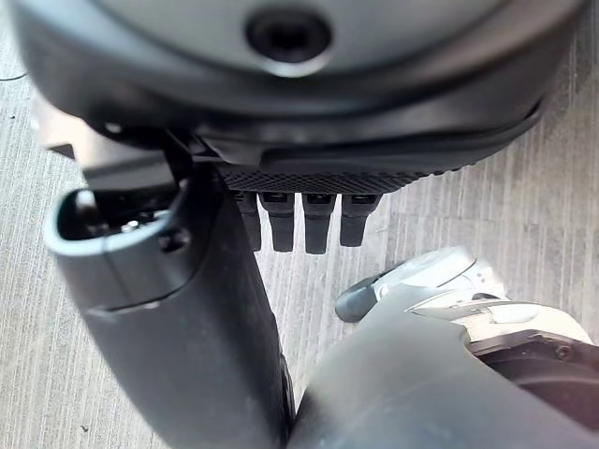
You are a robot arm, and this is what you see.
How much larger is the depth of the spot at pixel x=34, y=177 than that of the spot at pixel x=318, y=335 in cm?
=> 16.3 cm
How much larger is the depth of the spot at pixel x=53, y=376 than that of the spot at pixel x=402, y=386 in cm?
=> 67.6 cm
How much larger is the depth of the spot at pixel x=53, y=327 than that of the spot at pixel x=312, y=407 in cm?
=> 67.8 cm
Check whether the distance from the camera to the spot at pixel x=43, y=137 exceeds 10 cm. True or false?
=> false
Judging from the image, how far is the spot at pixel x=53, y=327 from the spot at pixel x=402, y=386 in cm?
=> 98.5 cm
